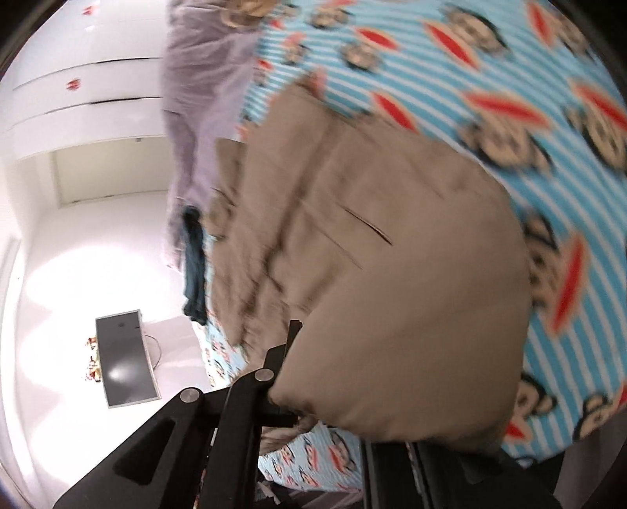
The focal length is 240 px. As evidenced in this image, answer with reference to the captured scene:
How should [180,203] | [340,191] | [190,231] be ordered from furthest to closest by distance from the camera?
[180,203]
[190,231]
[340,191]

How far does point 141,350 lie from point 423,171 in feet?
6.301

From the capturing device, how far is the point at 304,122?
253mm

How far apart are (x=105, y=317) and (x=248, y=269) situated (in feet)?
6.087

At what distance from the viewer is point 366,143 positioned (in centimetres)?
19.9

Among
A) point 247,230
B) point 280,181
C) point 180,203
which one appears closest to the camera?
point 280,181

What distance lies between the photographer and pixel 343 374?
6.0cm

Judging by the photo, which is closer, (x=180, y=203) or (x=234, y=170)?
(x=234, y=170)

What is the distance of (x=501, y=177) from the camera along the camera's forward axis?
0.126 m

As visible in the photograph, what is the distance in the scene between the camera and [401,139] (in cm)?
17.3

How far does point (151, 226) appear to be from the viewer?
2179 mm

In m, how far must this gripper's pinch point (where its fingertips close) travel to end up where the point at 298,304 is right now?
0.173

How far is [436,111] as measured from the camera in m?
0.155

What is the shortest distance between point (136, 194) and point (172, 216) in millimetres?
2162

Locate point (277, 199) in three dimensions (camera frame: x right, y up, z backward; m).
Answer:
(-0.038, 0.086, -0.298)

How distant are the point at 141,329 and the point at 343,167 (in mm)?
1903

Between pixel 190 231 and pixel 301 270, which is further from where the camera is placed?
pixel 190 231

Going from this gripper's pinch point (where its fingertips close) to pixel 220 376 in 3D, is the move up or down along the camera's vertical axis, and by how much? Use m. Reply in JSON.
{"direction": "down", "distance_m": 0.391}

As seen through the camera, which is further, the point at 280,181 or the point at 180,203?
the point at 180,203

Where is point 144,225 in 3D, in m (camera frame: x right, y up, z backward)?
(-1.779, 0.441, -2.144)

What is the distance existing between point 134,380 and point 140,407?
0.196m

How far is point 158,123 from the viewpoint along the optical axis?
1548mm

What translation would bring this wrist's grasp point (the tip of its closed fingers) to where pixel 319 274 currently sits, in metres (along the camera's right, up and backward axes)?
(0.014, 0.027, -0.134)

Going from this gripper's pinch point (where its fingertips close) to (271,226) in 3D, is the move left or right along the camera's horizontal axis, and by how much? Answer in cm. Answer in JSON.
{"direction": "left", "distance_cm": 4.8}

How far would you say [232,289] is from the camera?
473 millimetres

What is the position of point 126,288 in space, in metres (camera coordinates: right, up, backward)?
(-1.578, -0.201, -1.646)

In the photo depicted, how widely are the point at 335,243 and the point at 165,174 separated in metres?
3.004
